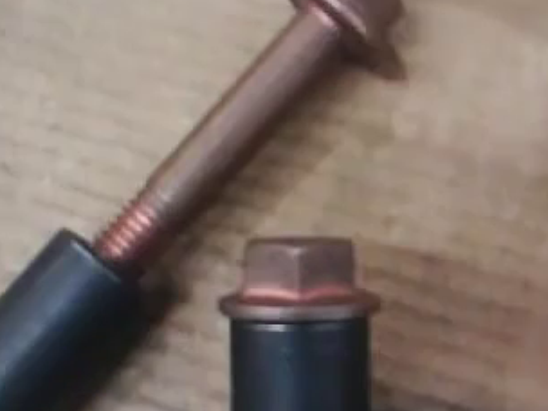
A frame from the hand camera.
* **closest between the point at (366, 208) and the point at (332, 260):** the point at (332, 260)
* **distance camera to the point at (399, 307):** 0.141 meters
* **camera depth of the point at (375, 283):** 0.142 meters
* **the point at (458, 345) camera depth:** 0.139 meters
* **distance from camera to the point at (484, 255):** 0.141 meters
